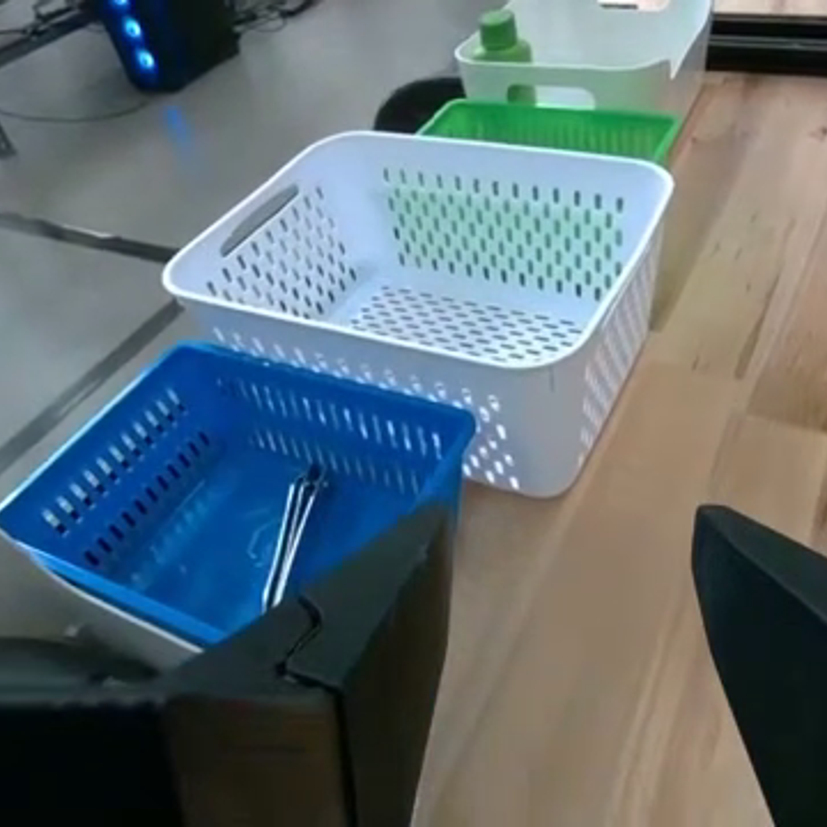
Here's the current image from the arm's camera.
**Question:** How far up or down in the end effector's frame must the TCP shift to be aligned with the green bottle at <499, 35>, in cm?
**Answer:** up 12.3

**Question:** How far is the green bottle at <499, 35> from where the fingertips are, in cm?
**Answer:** 43.7

